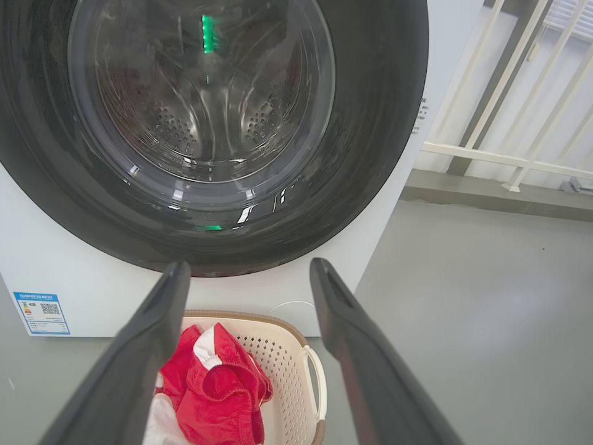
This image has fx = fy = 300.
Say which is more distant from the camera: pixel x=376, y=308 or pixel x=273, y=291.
Looks like pixel x=376, y=308.
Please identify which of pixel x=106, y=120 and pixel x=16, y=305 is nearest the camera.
Closer: pixel x=106, y=120
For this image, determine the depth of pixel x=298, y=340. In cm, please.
It's about 50.4 cm away.
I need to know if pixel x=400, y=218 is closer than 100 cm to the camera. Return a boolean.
False
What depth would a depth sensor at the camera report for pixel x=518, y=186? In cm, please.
Approximately 165.5 cm.
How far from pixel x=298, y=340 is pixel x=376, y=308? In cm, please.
That's roughly 39.6 cm.
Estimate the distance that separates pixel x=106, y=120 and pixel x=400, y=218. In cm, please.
122.3 cm
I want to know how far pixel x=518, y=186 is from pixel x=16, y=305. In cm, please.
204.0 cm or so.
